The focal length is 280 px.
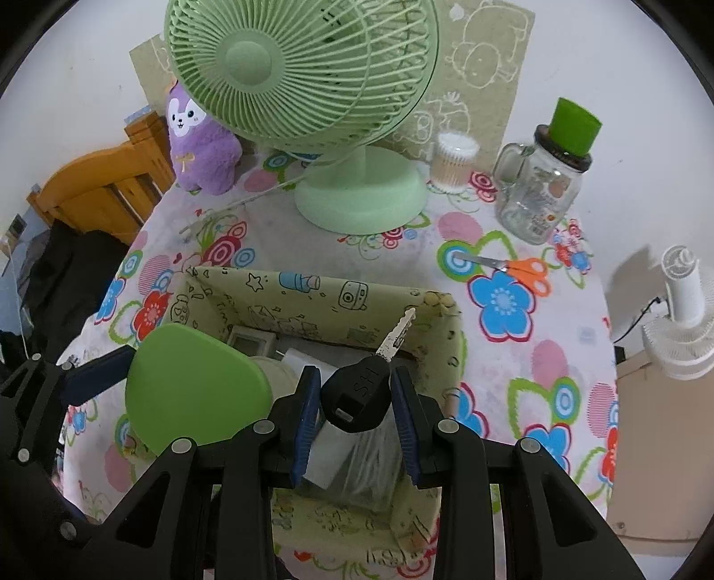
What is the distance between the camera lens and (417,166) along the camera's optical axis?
371 millimetres

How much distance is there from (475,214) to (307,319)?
0.262m

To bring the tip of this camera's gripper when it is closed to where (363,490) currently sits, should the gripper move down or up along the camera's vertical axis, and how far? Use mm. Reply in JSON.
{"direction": "down", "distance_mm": 89}

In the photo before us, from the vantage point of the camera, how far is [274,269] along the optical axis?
29.4 centimetres

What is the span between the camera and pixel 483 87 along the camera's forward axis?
0.817 feet

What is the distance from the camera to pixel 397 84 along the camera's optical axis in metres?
0.128

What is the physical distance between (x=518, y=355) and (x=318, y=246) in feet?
0.807

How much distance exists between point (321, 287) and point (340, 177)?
21.0 centimetres

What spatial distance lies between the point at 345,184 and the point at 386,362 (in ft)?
0.853

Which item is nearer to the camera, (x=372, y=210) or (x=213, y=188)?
(x=372, y=210)

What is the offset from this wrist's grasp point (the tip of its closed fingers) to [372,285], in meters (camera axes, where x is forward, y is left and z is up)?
(0.034, -0.009, 0.048)

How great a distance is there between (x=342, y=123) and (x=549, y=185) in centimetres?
22.5

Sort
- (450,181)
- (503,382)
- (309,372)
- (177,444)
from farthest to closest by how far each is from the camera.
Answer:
(450,181), (503,382), (309,372), (177,444)

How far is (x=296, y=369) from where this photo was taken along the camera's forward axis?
7.51 inches

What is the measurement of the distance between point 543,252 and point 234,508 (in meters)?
0.389

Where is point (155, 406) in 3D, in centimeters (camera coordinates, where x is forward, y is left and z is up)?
(10.6, 10.1, -5.1)

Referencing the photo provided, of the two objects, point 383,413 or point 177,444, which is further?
point 383,413

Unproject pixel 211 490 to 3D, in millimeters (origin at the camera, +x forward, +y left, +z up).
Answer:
(66, 47, -60)

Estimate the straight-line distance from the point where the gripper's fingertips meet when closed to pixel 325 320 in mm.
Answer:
74

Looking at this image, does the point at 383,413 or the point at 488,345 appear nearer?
the point at 383,413

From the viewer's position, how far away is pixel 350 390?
11.8cm

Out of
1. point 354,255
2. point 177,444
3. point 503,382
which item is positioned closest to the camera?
point 177,444

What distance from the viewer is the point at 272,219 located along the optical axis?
1.084ft

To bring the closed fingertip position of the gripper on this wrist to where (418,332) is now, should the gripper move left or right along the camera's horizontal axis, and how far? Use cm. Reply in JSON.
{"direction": "right", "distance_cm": 4.3}

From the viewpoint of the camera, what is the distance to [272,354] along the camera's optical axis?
0.738 ft

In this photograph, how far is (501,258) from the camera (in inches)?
11.44

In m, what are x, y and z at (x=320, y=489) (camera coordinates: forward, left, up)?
(0.173, 0.026, -0.139)
